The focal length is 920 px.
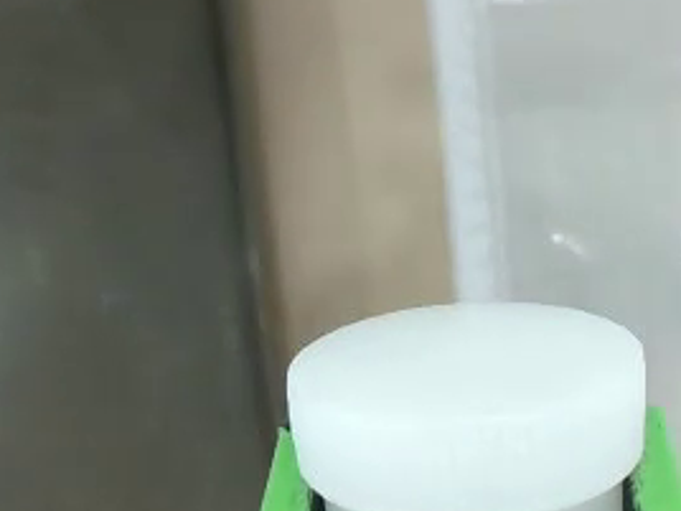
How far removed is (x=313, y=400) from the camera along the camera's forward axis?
5.09 inches

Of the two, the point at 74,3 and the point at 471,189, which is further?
the point at 74,3

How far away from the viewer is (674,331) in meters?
0.364

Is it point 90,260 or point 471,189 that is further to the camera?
point 90,260

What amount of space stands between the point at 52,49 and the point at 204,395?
0.168 metres

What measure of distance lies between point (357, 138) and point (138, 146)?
9.5 centimetres

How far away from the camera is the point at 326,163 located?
383 millimetres

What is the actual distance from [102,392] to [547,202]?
212mm

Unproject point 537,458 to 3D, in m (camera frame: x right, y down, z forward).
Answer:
(0.026, 0.027, 0.117)

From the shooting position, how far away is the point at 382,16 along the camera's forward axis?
0.375 m

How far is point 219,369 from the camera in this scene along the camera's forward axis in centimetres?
39.2

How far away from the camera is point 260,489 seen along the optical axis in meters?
0.394

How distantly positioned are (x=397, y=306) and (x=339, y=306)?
0.025 metres

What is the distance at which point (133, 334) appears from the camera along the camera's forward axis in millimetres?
398

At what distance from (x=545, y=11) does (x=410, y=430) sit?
0.937 feet

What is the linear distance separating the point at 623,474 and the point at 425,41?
0.274m

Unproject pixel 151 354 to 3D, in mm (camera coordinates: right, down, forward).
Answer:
(-84, 43, 397)

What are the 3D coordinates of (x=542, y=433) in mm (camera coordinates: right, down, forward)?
(26, 23, 116)

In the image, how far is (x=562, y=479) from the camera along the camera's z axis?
0.119 m

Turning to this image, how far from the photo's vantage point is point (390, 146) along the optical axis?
1.241 feet
